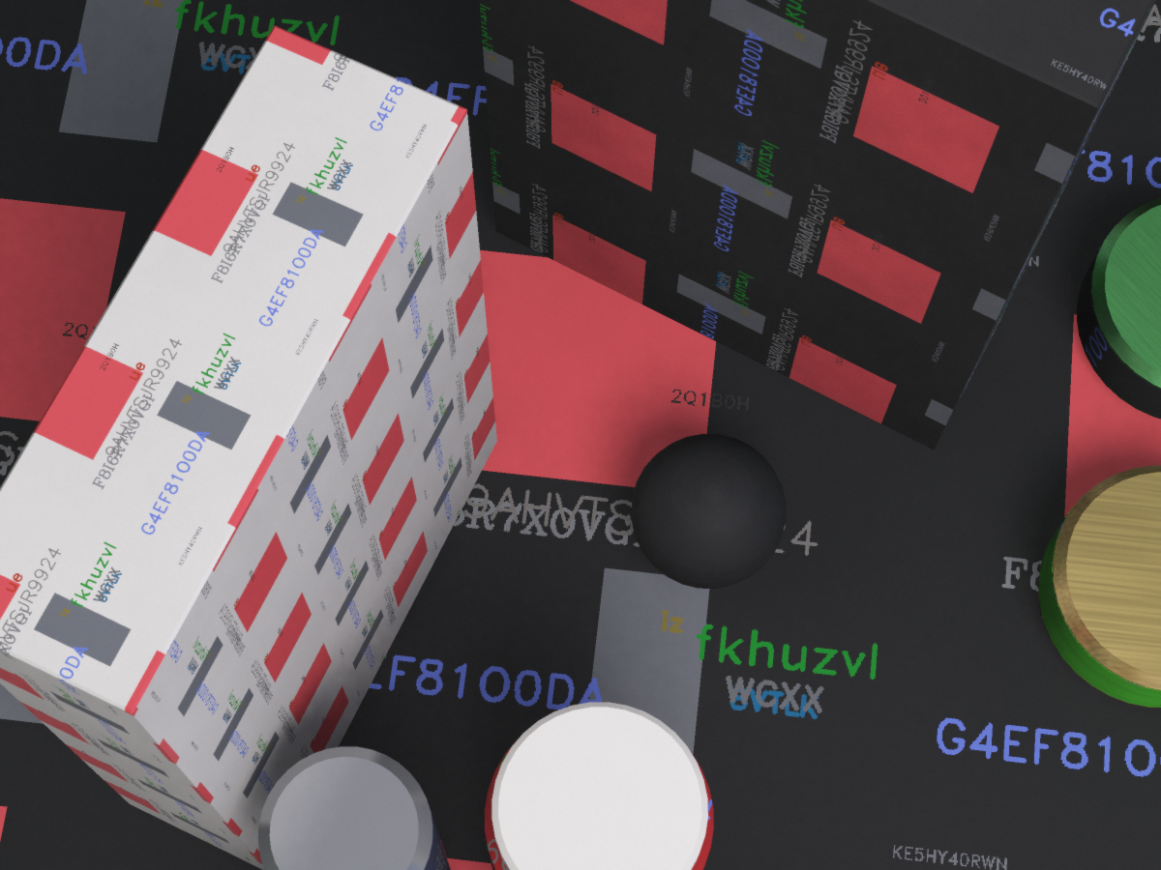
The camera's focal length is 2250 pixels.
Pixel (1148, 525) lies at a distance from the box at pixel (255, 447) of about 38.0 cm.
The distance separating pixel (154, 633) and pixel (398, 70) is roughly 41.2 cm.
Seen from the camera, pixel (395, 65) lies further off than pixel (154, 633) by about 36.1 cm.
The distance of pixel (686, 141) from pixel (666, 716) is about 22.0 cm.
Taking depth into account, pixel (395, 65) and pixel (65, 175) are 13.9 cm apart.
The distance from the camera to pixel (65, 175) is 89.7 cm.
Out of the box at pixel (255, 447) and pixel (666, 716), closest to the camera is the box at pixel (255, 447).
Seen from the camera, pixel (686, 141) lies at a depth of 73.4 cm.
